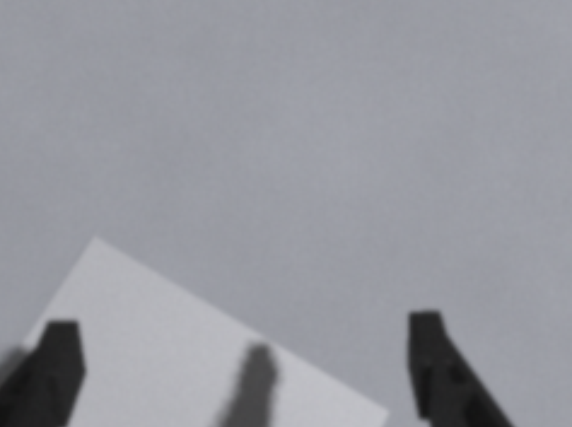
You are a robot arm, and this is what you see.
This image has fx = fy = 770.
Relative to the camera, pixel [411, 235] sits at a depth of 244 mm.
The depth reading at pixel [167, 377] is 228 mm.
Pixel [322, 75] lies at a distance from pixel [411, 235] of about 60 mm.
